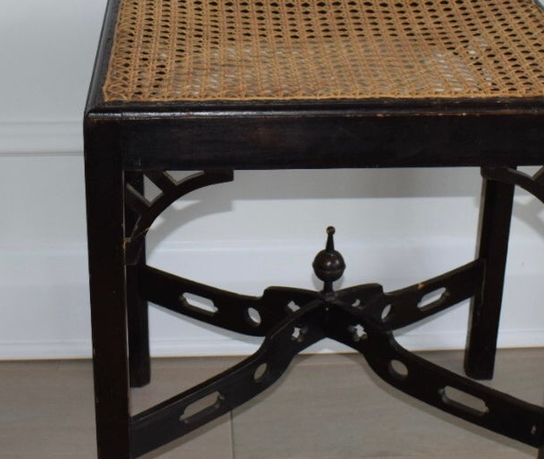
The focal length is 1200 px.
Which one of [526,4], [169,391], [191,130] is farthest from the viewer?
[169,391]

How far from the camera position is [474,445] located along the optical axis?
144 cm

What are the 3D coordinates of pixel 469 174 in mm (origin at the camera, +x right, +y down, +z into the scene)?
(257, -72, 1553)

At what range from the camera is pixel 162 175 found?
1.27m

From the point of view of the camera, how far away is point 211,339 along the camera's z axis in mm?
1615

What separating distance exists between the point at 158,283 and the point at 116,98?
44 cm

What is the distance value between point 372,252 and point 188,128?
1.95 ft

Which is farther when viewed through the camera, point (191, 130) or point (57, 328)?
point (57, 328)

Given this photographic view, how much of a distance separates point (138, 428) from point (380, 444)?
377mm

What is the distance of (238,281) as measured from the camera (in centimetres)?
159

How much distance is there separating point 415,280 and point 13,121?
1.83ft

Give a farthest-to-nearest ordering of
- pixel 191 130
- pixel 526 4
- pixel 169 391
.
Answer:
pixel 169 391
pixel 526 4
pixel 191 130

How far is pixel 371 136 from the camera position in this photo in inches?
41.3

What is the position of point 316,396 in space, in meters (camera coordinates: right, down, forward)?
(0.06, 0.21, 1.54)

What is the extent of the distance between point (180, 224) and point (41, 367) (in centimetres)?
27

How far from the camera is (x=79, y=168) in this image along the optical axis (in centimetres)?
153

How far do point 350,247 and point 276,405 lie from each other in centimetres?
23

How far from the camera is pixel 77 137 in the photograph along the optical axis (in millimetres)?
1516

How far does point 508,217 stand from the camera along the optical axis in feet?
4.76

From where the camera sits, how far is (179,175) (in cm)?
153

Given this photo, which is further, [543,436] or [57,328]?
[57,328]

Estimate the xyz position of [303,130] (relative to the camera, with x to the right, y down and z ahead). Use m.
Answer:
(0.03, -0.09, 1.04)

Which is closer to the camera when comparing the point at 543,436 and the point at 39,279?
the point at 543,436
